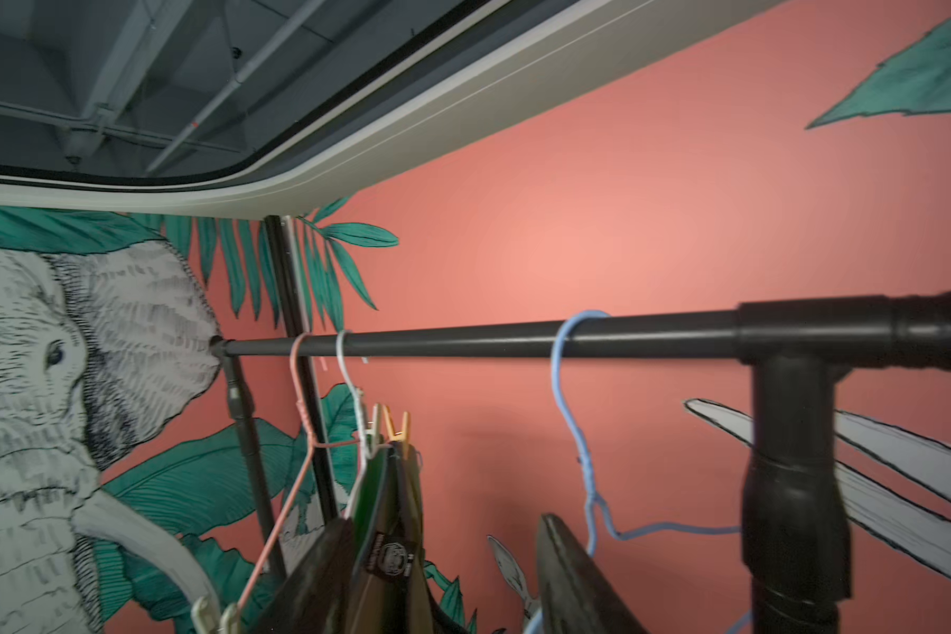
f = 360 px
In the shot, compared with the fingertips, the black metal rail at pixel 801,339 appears higher.
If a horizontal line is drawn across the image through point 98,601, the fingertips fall above it.
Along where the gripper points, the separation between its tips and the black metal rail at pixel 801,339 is 4.9 cm.
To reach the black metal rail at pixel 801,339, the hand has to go right.
